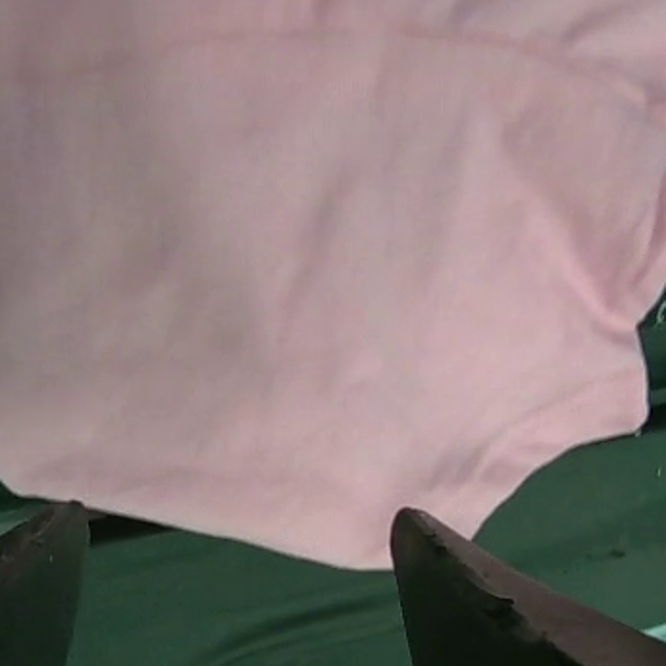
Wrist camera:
1. how far sideways is the pink cloth at [272, 253] from the tool tip
Answer in metres.
0.007m to the right
2. Along the gripper's forward direction, how far do the fingertips have left to the pink cloth at [272, 253]?
[a] 0.139m
[b] 0.094m
[c] 0.063m
[d] 0.043m
c
